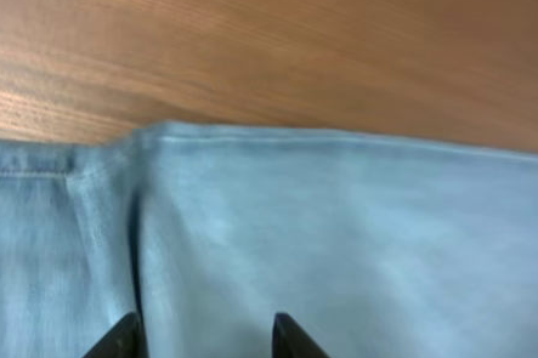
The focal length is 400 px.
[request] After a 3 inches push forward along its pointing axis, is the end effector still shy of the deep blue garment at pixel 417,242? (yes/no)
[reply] Yes
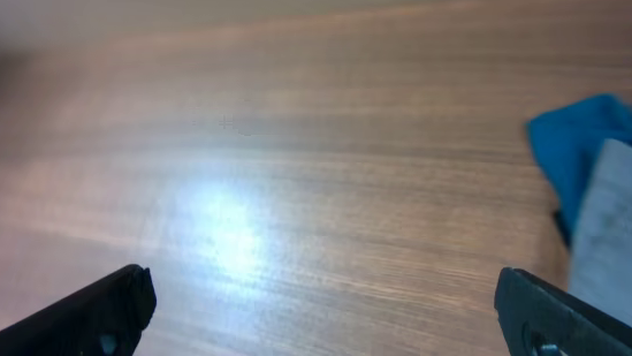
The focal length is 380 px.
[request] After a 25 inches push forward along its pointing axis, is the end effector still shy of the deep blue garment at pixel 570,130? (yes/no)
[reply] No
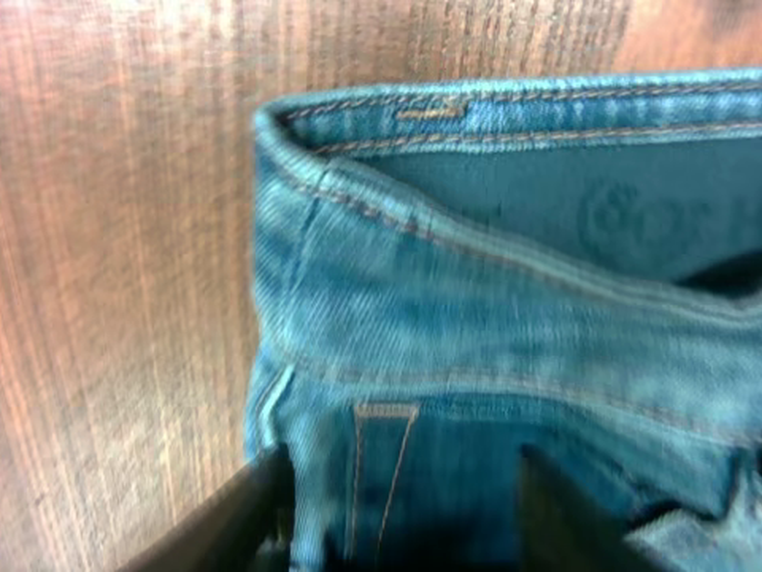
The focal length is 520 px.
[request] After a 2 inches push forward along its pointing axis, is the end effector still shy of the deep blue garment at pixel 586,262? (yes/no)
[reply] No
